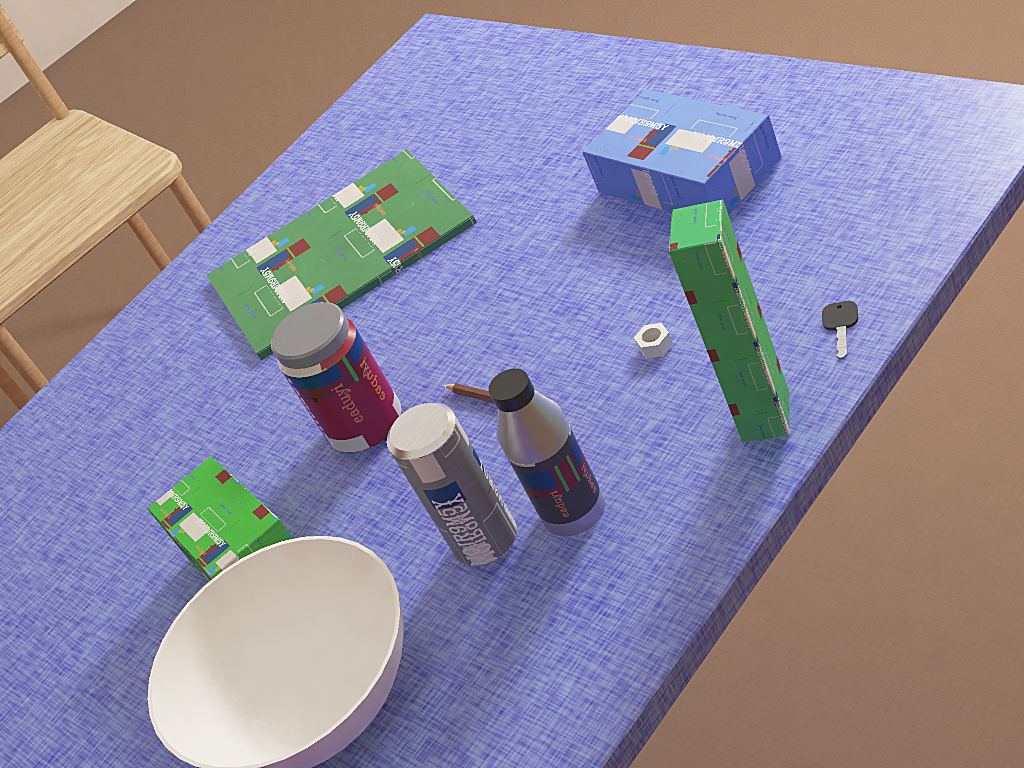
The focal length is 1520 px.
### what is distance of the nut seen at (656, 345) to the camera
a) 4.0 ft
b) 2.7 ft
a

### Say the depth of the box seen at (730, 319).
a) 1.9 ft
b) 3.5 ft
b

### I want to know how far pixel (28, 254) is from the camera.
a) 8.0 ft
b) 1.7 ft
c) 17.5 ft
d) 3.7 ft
a

